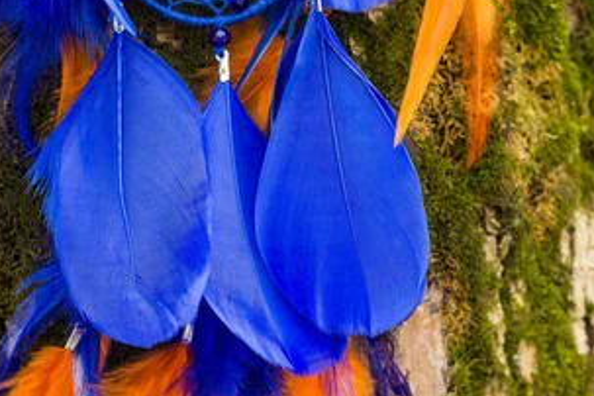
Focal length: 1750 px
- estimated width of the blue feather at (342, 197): 2.0 inches
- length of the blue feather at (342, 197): 3.9 inches
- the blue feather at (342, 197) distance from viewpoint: 21.5 inches
